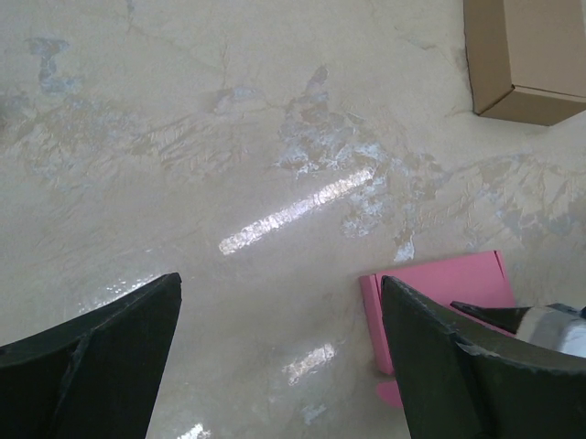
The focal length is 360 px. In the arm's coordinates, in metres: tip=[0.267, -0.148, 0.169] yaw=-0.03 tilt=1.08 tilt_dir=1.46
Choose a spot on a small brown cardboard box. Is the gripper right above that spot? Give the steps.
Small brown cardboard box: pixel (526, 45)
Where the gripper would land: (259, 293)
Error right in the image ≈ 0.244 m
Error up in the image ≈ 0.231 m
Image right, in the arm's axes = (cos(yaw), sin(yaw)) = (cos(-0.03), sin(-0.03)) = (1.000, -0.030)
Image up, in the arm's axes = (-sin(yaw), cos(yaw)) = (0.030, 1.000)
Move = error right * image right + error up * image up = 0.244 * (1.000, -0.030) + 0.231 * (0.030, 1.000) = (0.251, 0.224) m
New position = tip + move = (0.267, -0.148) + (0.251, 0.224) = (0.518, 0.076) m
Length of the move = sqrt(0.251^2 + 0.224^2) = 0.336 m
Lined up (within 0.02 m)? 0.336 >= 0.02, so no
